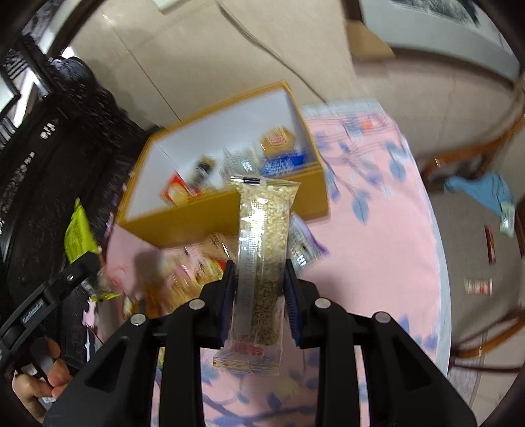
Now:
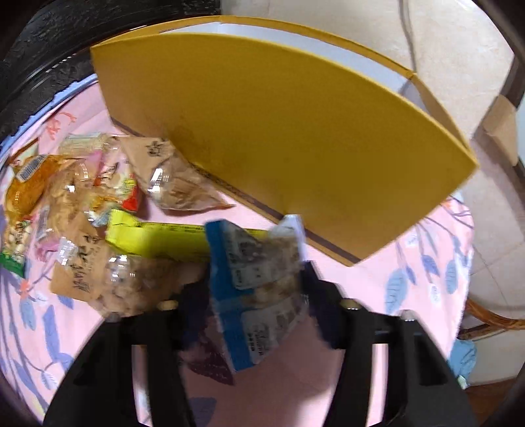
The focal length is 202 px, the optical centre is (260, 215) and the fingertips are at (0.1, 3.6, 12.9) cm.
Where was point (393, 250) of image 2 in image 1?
[346, 191]
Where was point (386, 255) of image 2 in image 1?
[343, 197]
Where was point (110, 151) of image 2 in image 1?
[191, 258]
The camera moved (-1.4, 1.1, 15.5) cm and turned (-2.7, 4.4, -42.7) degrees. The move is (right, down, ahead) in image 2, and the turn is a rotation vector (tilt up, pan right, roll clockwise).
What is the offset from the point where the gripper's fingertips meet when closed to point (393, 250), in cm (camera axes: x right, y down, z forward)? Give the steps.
Same point in image 1: (346, 191)
Lens distortion: too large to triangulate
Depth ~ 15.5 cm
Right of the camera ~ 12.2 cm
Down from the camera ~ 3.3 cm
Offset = (right, down, depth) - fingertips = (12.2, 3.3, 15.5) - (0.1, 3.6, 12.9) = (12.1, -0.3, 2.6) cm
Would closing now pinch that exact spot? no
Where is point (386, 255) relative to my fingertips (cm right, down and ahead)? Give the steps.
Same point in image 1: (343, 197)
Lens distortion: too large to triangulate
Depth ~ 15.1 cm
Right of the camera ~ 11.1 cm
Down from the camera ~ 3.6 cm
Offset = (right, down, depth) - fingertips = (11.1, 3.6, 15.1) - (0.1, 3.6, 12.9) = (11.0, 0.0, 2.2) cm
Would closing now pinch that exact spot? no
